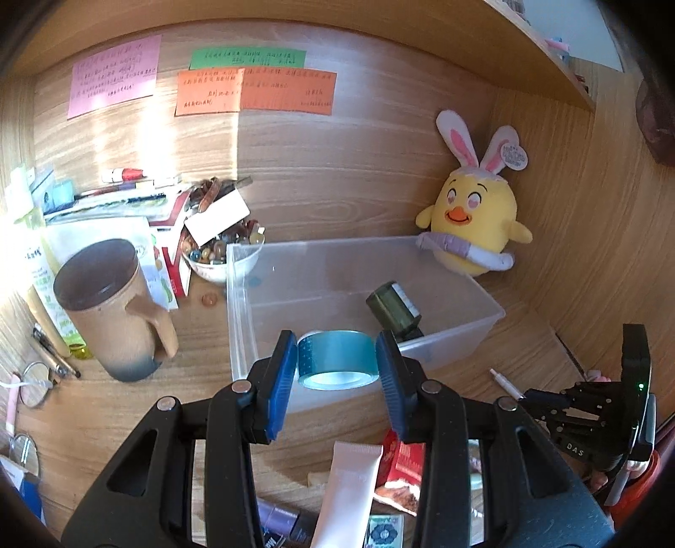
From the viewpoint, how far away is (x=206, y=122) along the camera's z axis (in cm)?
25.9

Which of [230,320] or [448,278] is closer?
[230,320]

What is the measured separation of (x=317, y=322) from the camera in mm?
290

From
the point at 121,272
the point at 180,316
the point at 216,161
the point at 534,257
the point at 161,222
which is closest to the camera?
the point at 121,272

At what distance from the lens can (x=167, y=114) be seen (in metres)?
0.229

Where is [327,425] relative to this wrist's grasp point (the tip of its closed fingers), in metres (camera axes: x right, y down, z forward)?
(-0.008, 0.096, 0.063)

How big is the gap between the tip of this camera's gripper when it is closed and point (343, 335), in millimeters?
20

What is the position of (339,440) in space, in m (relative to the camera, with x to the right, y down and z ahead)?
(0.002, 0.141, 0.184)

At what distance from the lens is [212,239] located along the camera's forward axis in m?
0.281

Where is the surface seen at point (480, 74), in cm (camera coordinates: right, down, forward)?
(24.8, -34.3, 29.7)

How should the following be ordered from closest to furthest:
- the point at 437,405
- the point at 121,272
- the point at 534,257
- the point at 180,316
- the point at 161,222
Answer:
the point at 437,405, the point at 121,272, the point at 161,222, the point at 180,316, the point at 534,257

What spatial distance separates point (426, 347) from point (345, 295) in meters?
0.154

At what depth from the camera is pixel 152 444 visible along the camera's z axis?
0.046 m

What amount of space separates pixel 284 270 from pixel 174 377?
0.563 feet

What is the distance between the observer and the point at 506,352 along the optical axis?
0.914ft

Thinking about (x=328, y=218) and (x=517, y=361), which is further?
(x=328, y=218)

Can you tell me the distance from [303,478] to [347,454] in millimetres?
55

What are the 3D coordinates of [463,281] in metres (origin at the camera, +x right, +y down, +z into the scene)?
(0.150, 0.011, 0.282)

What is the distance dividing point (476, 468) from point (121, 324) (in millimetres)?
311

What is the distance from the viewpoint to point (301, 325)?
0.930 feet

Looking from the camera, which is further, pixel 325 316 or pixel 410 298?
pixel 410 298

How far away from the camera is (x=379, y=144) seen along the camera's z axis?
36.1 cm

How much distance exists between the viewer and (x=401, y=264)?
0.355 m

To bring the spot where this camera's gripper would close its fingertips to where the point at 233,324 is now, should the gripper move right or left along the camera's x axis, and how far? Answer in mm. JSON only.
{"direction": "left", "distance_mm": 74}

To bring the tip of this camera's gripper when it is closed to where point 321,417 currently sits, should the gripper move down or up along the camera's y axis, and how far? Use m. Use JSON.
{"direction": "down", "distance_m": 0.092}

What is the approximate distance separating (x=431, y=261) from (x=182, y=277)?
0.318 metres

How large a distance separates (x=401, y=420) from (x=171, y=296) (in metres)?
0.291
